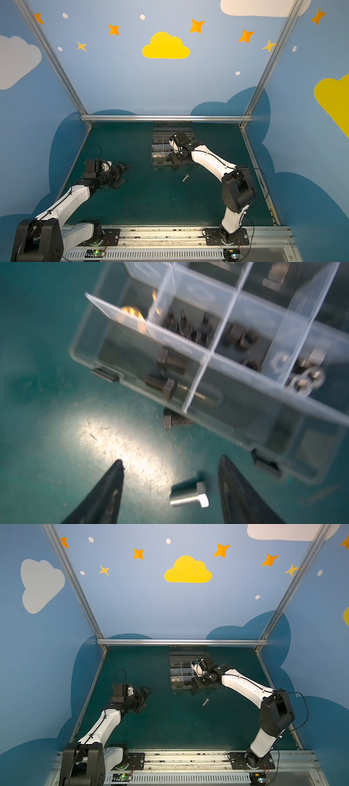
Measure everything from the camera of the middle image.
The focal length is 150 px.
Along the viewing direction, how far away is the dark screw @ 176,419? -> 19.0 cm
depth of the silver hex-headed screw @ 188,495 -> 19.6 cm
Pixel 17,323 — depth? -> 20.9 cm
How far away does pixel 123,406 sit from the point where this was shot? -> 20.8 cm
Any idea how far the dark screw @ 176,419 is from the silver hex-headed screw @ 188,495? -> 9.4 cm
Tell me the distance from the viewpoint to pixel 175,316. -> 20.2 cm
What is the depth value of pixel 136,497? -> 20.8 cm
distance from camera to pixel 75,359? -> 20.8 cm
